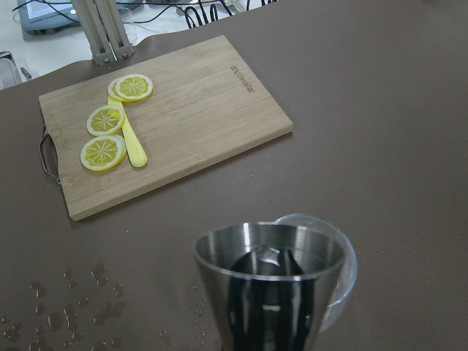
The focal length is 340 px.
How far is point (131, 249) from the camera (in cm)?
41.9
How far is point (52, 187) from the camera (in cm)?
46.9
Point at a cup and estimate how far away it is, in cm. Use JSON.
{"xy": [278, 308], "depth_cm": 22.0}
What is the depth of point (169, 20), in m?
0.824
